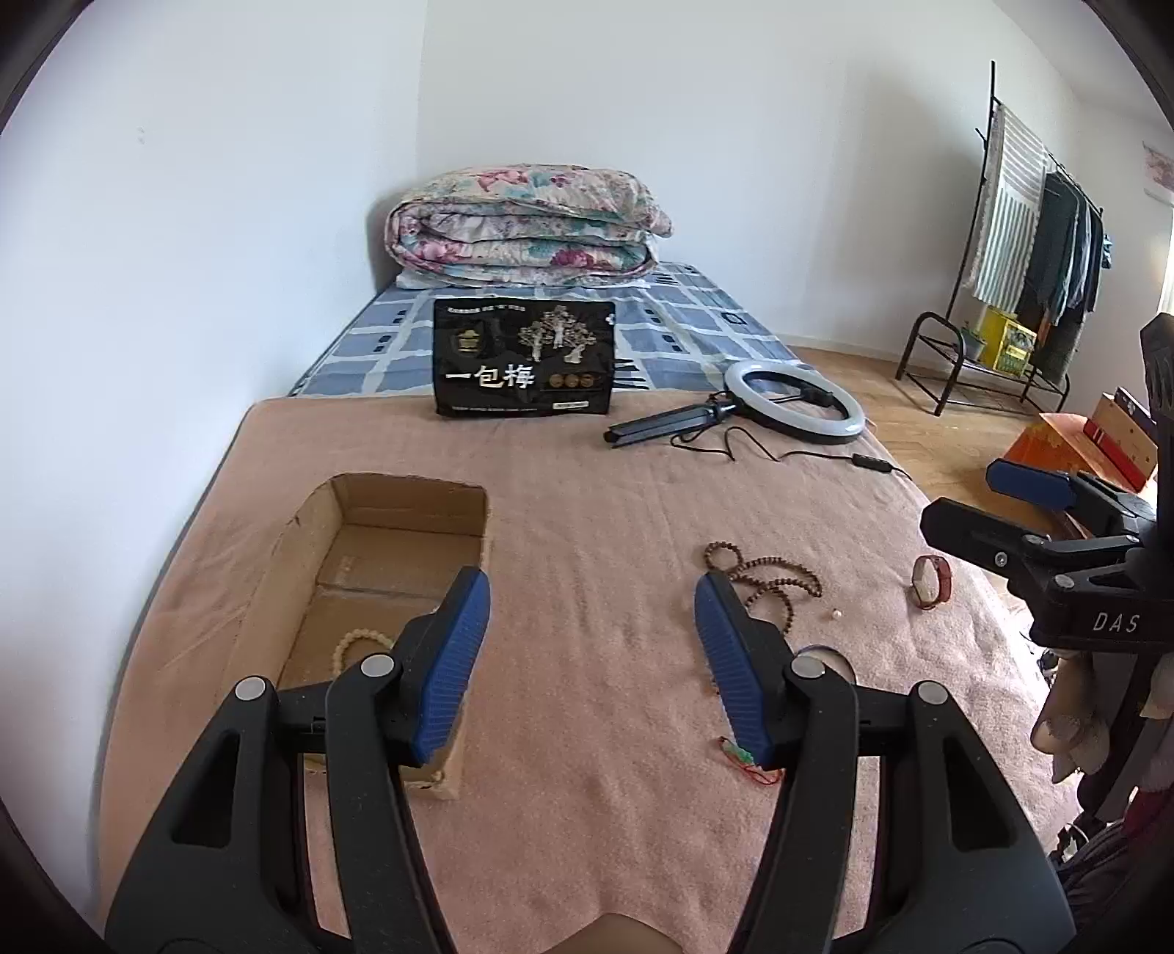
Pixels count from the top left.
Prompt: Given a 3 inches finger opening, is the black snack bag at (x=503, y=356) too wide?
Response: yes

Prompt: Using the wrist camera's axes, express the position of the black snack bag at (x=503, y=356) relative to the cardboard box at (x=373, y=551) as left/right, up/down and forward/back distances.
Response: right: 3.7 inches, up: 8.5 inches and forward: 6.7 inches

